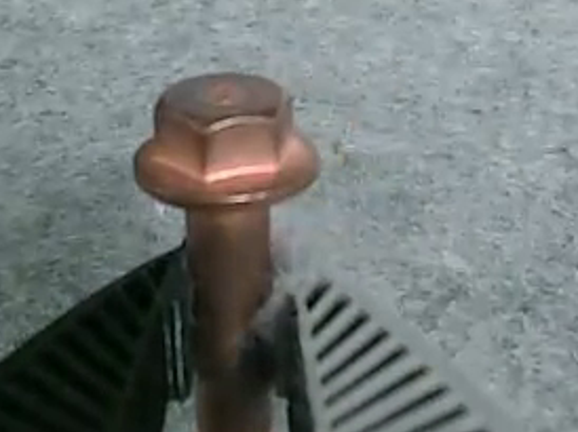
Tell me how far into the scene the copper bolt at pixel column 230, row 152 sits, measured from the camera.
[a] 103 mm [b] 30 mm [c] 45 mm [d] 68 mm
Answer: [a]
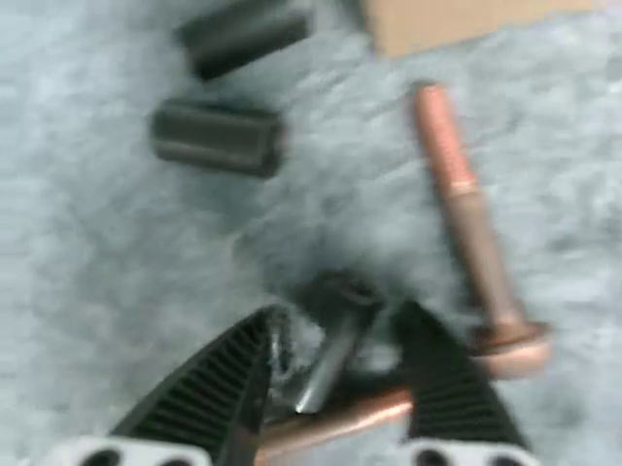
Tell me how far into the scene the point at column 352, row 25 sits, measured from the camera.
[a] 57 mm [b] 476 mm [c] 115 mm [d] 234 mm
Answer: [c]
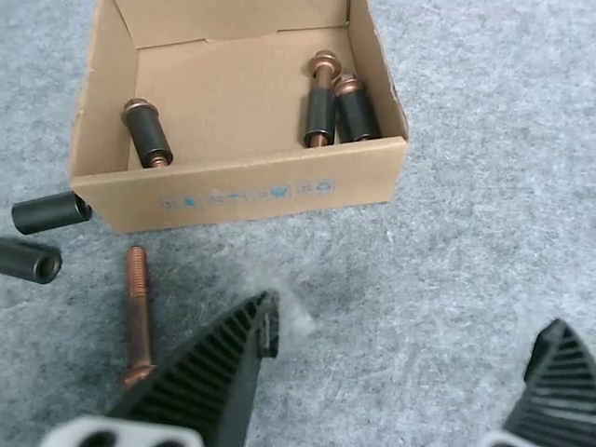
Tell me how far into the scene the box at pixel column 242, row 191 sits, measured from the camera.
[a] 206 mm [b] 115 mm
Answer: [a]
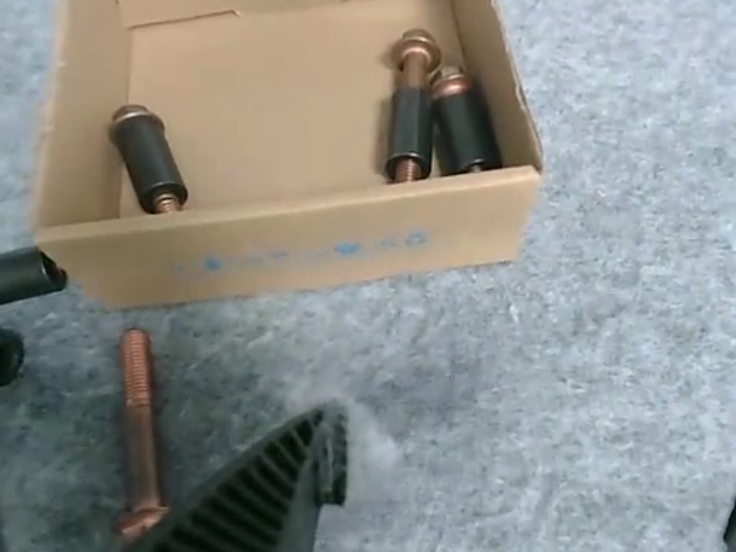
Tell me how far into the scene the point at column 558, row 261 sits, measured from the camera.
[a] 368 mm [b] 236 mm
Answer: [b]
